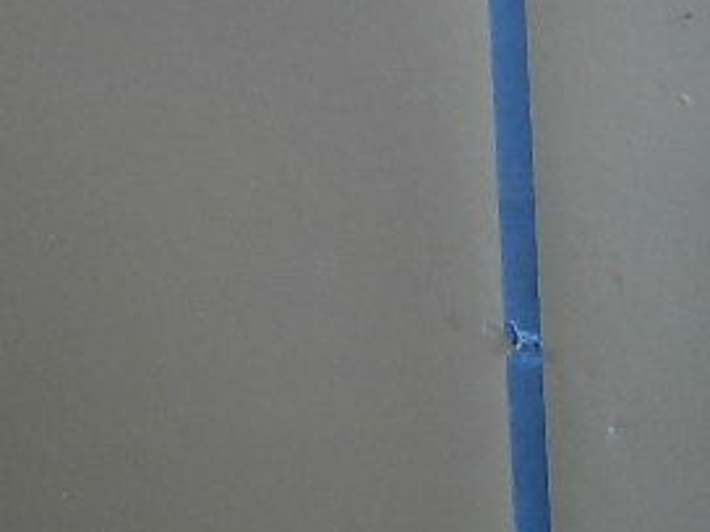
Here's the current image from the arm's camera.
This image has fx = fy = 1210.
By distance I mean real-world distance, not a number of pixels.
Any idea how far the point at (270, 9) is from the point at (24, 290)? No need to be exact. About 11 centimeters, straight-line.
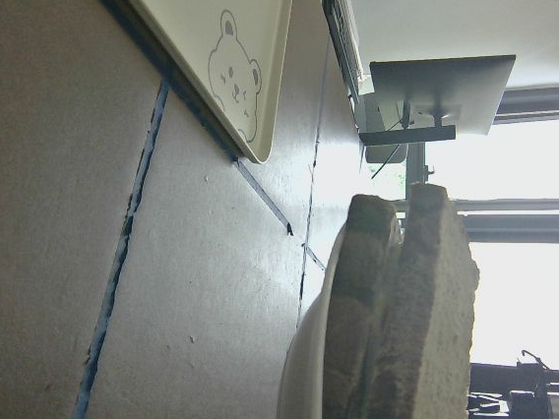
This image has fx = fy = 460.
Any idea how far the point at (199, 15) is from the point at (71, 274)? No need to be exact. About 23 centimeters, straight-line.
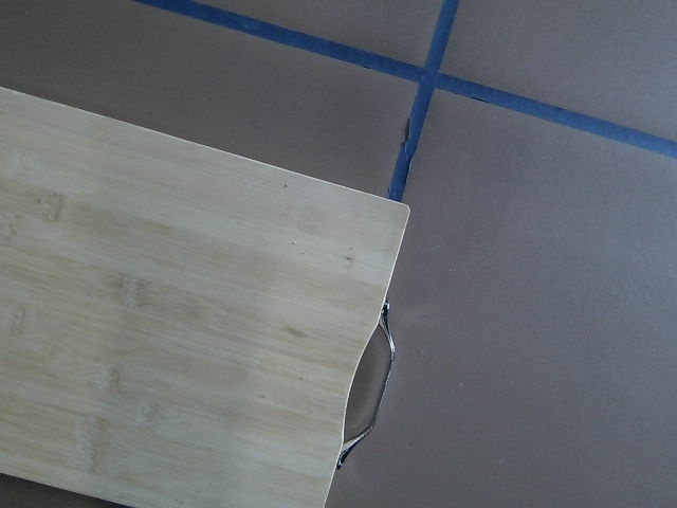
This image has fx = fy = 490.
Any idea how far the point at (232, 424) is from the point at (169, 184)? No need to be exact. About 16 centimeters, straight-line.
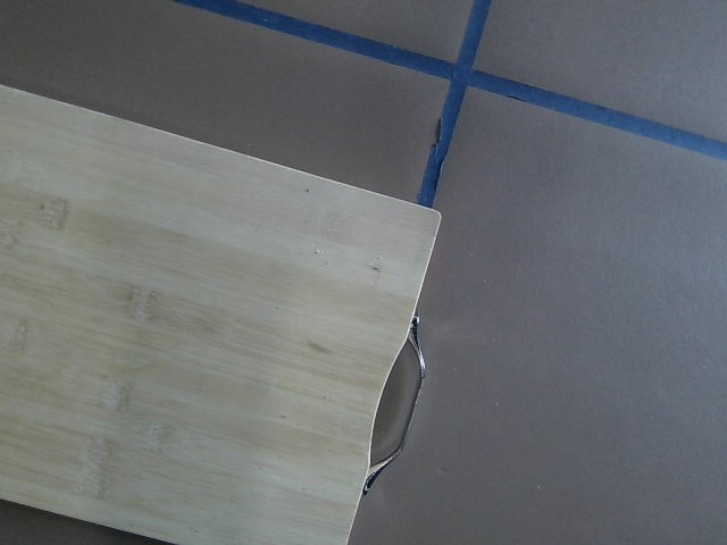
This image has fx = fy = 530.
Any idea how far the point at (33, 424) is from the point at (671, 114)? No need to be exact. About 44 centimeters, straight-line.
